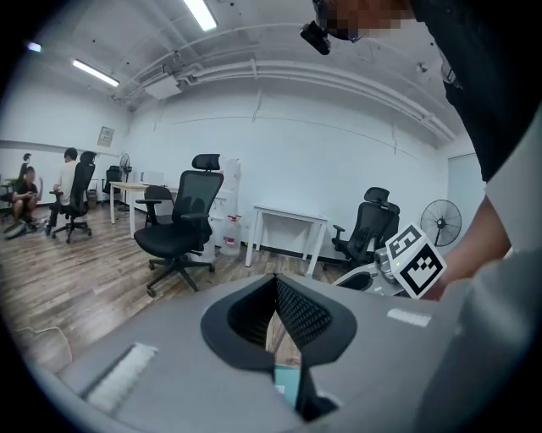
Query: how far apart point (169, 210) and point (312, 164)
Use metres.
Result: Roughly 2.668 metres
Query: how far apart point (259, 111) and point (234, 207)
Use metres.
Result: Roughly 1.640 metres
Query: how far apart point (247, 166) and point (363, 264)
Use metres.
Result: Roughly 2.037 metres
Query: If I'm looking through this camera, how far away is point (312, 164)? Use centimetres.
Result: Roughly 175.6 centimetres
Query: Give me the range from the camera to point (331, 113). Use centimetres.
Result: Roughly 162.0 centimetres
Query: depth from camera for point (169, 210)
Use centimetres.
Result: Roughly 208.4 centimetres
